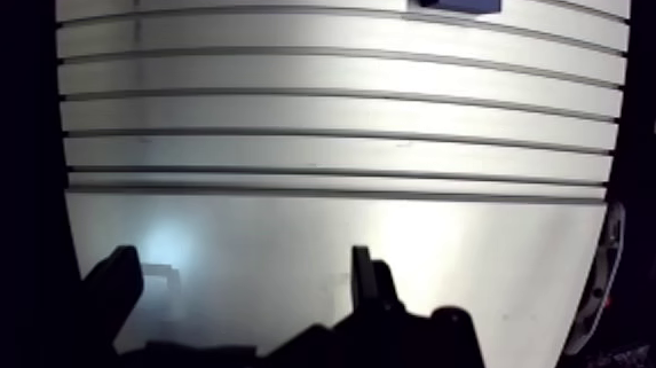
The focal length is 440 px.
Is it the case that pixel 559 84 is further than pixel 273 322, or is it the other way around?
pixel 273 322

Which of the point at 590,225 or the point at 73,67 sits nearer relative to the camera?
the point at 73,67

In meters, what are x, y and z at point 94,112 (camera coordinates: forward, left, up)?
(0.515, 0.307, 0.097)

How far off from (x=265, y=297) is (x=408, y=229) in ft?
0.713

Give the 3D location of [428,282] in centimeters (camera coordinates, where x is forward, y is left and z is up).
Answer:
(60.2, -14.4, -13.9)

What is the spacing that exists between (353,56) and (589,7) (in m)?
0.343

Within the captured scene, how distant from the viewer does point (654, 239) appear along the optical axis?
5.704ft

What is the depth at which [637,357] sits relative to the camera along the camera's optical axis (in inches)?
71.25

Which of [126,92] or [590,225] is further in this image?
[590,225]

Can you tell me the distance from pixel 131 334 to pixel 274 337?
0.231 metres

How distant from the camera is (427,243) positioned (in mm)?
580

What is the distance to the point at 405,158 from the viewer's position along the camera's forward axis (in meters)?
0.553

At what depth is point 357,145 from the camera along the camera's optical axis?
1.788 feet

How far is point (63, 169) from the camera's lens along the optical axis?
0.534 m

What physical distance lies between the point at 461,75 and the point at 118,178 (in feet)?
1.532

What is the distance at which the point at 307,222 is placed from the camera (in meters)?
0.561

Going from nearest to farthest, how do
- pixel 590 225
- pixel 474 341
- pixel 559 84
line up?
1. pixel 474 341
2. pixel 559 84
3. pixel 590 225

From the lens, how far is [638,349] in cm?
183.7

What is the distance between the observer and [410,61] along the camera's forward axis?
0.515 m

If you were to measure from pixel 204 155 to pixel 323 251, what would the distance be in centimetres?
19.9

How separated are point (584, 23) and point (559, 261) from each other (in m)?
0.355

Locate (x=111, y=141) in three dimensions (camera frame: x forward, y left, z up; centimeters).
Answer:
(52.7, 28.5, 5.8)

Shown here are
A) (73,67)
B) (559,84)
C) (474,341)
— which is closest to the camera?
(474,341)
